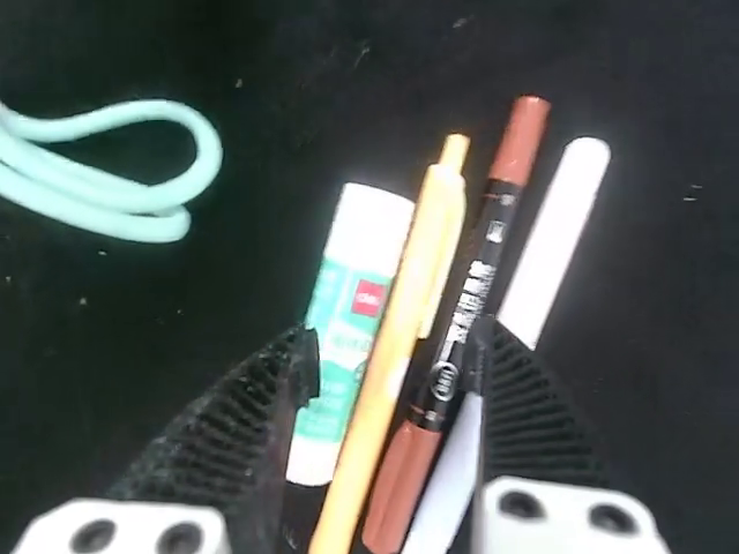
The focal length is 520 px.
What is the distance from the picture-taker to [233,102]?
14.4 centimetres

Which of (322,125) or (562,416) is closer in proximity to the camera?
(562,416)

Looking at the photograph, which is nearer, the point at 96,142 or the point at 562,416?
the point at 562,416

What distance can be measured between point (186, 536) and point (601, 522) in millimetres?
59

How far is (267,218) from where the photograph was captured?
0.484 feet

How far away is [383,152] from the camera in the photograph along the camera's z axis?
0.490 ft

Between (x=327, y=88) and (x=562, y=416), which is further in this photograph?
(x=327, y=88)

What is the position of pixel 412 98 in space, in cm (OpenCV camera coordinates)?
(0.8, -5.1, 14.9)

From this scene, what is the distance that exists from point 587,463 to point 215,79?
130 millimetres

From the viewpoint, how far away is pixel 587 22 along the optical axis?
0.498 feet

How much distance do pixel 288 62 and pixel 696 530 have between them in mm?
195

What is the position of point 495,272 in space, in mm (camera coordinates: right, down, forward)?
(32, -1, 152)

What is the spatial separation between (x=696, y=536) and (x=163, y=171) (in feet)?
0.663

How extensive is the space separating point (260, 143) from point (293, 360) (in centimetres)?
6.3

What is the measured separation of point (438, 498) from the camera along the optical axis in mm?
147

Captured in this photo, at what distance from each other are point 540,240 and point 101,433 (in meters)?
0.137

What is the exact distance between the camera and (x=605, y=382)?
162mm

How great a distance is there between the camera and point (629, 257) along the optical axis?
159 millimetres

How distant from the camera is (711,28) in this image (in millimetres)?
156

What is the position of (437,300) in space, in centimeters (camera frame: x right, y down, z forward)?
(1.5, 0.7, 15.0)

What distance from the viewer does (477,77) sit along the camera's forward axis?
5.91 inches
